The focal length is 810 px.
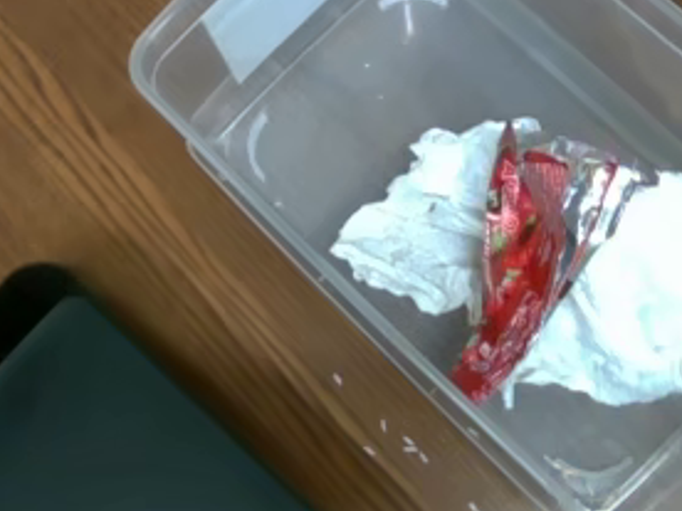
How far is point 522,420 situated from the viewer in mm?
407

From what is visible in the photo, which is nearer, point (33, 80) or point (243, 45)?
point (243, 45)

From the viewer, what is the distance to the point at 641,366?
378 millimetres

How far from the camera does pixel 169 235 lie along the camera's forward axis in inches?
18.11

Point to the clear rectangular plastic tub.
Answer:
[273, 11]

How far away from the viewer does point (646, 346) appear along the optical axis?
1.241 ft

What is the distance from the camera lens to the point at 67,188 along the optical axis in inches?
18.70

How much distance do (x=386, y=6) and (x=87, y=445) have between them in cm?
29.7

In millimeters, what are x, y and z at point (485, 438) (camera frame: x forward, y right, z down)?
(409, 76, 95)

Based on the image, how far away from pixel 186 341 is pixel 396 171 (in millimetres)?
149

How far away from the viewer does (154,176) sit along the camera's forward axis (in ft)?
1.543

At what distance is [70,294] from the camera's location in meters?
0.455

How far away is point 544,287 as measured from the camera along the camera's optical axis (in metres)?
0.365

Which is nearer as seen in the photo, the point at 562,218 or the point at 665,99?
the point at 562,218

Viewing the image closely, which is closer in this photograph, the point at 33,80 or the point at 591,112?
the point at 591,112

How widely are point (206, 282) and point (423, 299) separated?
0.122 m

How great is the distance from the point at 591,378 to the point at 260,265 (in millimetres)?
187

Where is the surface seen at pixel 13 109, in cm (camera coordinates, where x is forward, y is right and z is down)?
(49.2, -19.1, -8.4)
